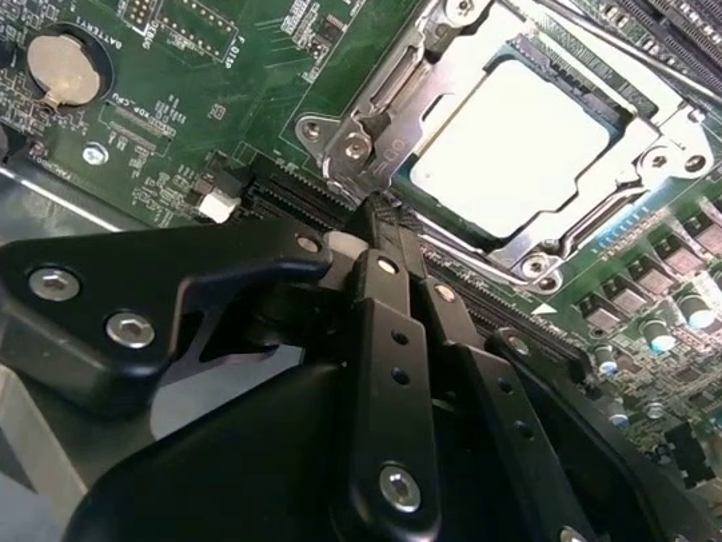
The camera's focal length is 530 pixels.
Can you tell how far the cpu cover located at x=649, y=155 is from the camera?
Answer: ~0.144 m
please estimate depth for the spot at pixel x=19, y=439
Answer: ~0.068 m
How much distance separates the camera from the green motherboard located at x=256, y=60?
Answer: ~0.141 m
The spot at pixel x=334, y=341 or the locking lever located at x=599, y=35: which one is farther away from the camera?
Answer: the locking lever located at x=599, y=35
